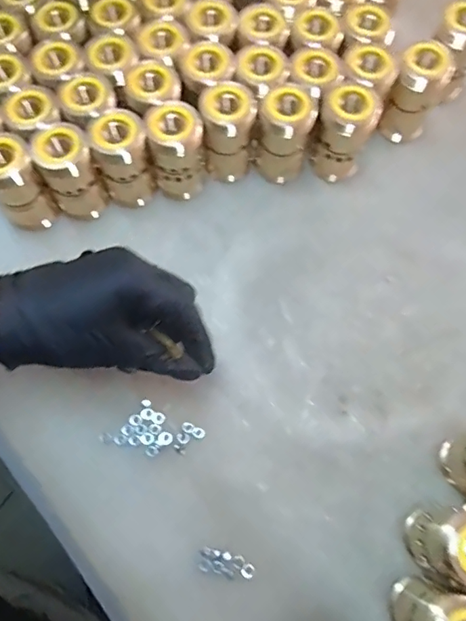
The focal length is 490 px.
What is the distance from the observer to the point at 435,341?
0.38 metres

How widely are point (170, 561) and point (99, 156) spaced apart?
0.29 meters

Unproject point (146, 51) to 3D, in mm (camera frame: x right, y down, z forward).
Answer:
(-68, -202, 390)

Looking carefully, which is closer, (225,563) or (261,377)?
(225,563)

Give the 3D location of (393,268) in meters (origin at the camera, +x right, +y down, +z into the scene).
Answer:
(0.131, -0.034, 0.403)

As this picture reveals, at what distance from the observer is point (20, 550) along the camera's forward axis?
1.472ft

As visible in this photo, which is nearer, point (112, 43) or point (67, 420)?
point (67, 420)

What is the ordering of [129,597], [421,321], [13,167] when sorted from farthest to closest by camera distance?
[421,321], [13,167], [129,597]

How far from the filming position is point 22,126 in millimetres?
367

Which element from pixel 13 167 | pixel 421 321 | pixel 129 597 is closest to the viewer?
pixel 129 597

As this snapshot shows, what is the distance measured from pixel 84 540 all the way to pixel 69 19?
15.81 inches

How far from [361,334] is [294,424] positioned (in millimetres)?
90

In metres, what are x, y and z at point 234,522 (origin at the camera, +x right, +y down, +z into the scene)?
(0.001, 0.146, 0.330)

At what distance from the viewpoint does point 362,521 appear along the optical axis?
33.2 cm

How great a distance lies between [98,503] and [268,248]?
0.23 meters

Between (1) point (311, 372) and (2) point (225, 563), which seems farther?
(1) point (311, 372)

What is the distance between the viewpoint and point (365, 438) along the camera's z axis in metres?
0.35

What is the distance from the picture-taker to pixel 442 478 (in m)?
0.34

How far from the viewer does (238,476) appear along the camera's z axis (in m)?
0.34

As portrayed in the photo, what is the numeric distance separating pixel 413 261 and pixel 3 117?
1.110 ft

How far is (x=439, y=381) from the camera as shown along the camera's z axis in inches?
14.71

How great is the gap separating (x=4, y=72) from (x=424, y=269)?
368mm

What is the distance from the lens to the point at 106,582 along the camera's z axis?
0.32 m
